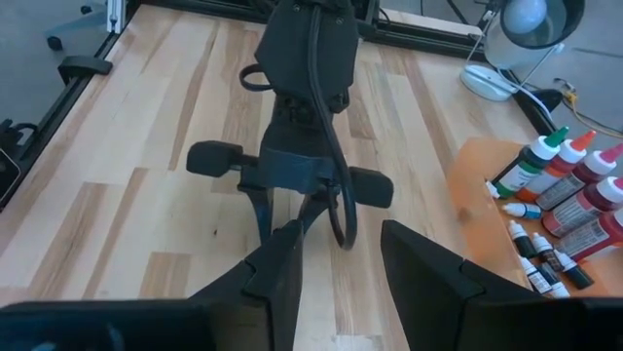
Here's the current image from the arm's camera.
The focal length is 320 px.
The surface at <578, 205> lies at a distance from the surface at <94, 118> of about 59.5 cm.
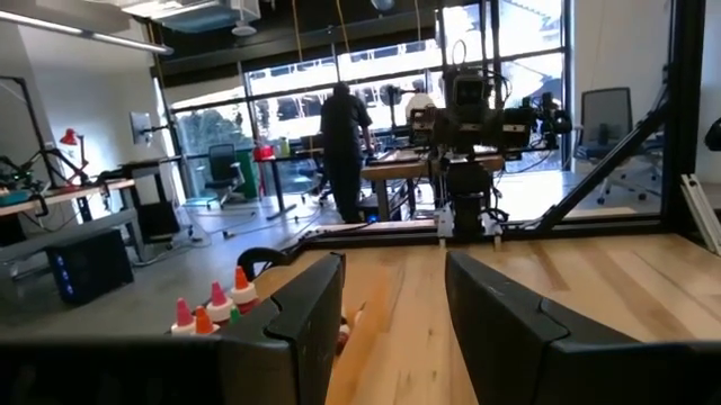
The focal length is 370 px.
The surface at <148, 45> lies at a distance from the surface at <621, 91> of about 547.5 cm.
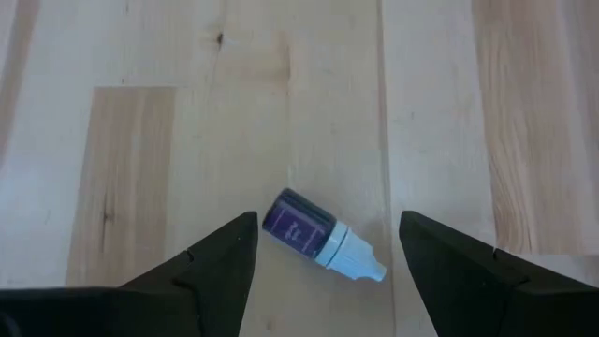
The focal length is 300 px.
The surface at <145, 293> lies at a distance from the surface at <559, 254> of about 15.3 cm.
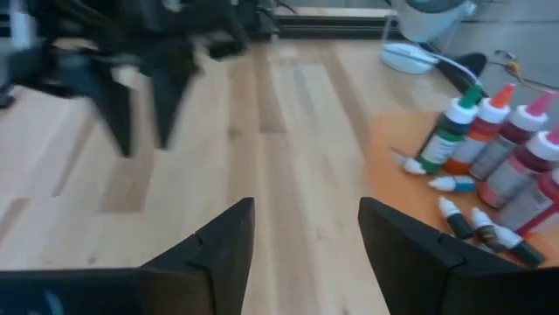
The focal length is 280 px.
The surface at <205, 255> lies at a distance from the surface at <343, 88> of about 45.6 cm.
